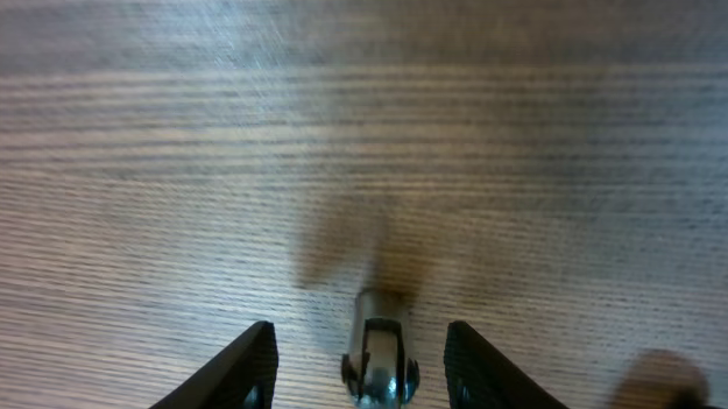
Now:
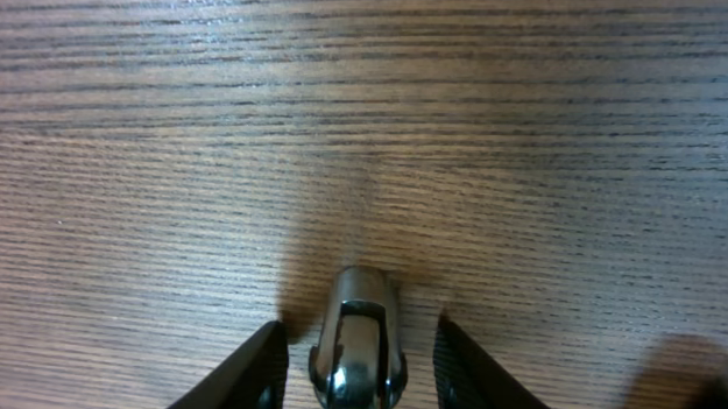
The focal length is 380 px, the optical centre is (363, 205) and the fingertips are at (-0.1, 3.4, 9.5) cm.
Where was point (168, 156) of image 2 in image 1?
[221, 197]
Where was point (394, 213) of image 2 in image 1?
[407, 245]
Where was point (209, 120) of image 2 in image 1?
[256, 169]
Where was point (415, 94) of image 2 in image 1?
[425, 151]
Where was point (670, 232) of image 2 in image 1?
[639, 262]
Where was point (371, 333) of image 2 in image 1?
[391, 344]
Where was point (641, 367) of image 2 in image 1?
[621, 378]
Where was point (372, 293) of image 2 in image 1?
[390, 311]
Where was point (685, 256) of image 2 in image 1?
[653, 282]
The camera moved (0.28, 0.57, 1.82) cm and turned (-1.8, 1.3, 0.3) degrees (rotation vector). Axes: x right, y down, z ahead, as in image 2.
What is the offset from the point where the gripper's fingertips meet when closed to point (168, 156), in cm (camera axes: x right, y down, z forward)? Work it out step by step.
Match in image 1: (221, 197)
Lens distortion: small
With the camera's turn undone = (221, 197) rotated by (1.8, -1.3, -0.3) degrees = (211, 186)
Shift in x = 211 - 168 = 43 px
Pixels from centre = 211 - 363 = -152 px
Depth = (focal length · move right - pixels from centre · move ahead) / shift = (380 · 0.28 - (-152) · 1.82) / 43 = (106.4 - (-276.64)) / 43 = 383.04 / 43 = 8.9 cm
Right of the camera = (x - centre x) · depth / focal length = (168 - 363) · 8.9 / 380 = -4.6 cm
Down from the camera = (y - centre y) · depth / focal length = (156 - 205) · 8.9 / 380 = -1.1 cm
Offset = (right, down, depth) - fingertips = (-4.6, -1.1, 8.9) - (-0.1, 3.4, 9.5) = (-4.5, -4.5, -0.6) cm
Between the fingers? no
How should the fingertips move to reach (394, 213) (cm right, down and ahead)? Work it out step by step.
Match in image 1: (407, 245)
Lens distortion: small
With the camera's turn undone = (407, 245) rotated by (1.8, -1.3, -0.3) degrees = (398, 233)
Shift in y = 233 - 213 = 20 px
Pixels from centre = 233 - 205 = 28 px
Depth = (focal length · move down - pixels from centre · move ahead) / shift = (380 · 0.57 - 28 · 1.82) / 20 = (216.6 - 50.96) / 20 = 165.64 / 20 = 8.3 cm
Right of the camera = (x - centre x) · depth / focal length = (394 - 363) · 8.3 / 380 = 0.7 cm
Down from the camera = (y - centre y) · depth / focal length = (213 - 205) · 8.3 / 380 = 0.2 cm
Offset = (right, down, depth) - fingertips = (0.7, 0.2, 8.3) - (-0.1, 3.4, 9.5) = (0.8, -3.2, -1.2) cm
Between the fingers? no
